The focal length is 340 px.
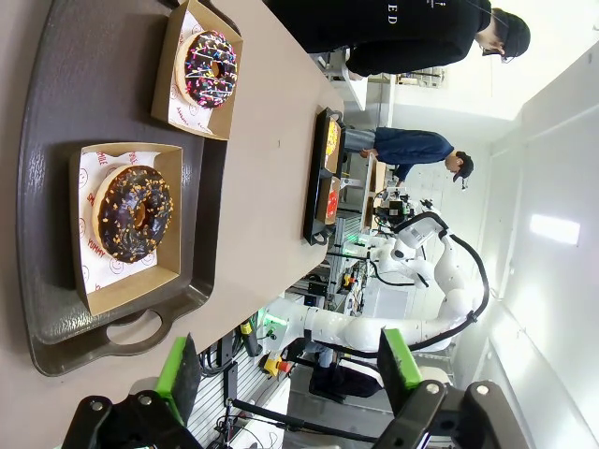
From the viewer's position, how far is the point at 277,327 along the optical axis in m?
1.12

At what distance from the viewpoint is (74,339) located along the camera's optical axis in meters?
0.26

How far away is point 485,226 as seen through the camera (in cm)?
446.6

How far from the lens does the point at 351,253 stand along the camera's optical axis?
2.77m

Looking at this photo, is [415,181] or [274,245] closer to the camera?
[274,245]

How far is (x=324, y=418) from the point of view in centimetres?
350.2

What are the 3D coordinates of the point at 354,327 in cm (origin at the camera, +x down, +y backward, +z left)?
(32.6, -107.1, -18.2)

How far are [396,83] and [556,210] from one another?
8.750 ft

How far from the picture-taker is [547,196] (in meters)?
2.72

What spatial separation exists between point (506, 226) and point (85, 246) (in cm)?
450.3

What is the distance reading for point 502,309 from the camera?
3363 millimetres

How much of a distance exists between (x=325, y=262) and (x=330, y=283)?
19.1 cm

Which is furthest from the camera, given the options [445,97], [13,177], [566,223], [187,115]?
[445,97]

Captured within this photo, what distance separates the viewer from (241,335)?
0.97 metres

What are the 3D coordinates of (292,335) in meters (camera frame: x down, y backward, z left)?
(0.368, -1.131, 0.022)

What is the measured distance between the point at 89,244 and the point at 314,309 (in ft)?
3.14

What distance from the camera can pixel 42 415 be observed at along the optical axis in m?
0.22

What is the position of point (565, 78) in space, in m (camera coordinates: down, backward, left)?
(-1.451, -2.282, -2.570)

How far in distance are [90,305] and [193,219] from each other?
0.667ft

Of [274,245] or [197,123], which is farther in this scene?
[274,245]

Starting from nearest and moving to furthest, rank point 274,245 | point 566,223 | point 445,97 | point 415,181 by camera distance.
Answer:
point 274,245, point 566,223, point 445,97, point 415,181

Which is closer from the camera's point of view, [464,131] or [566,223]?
[566,223]

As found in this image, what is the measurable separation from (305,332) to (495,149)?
177.96 inches
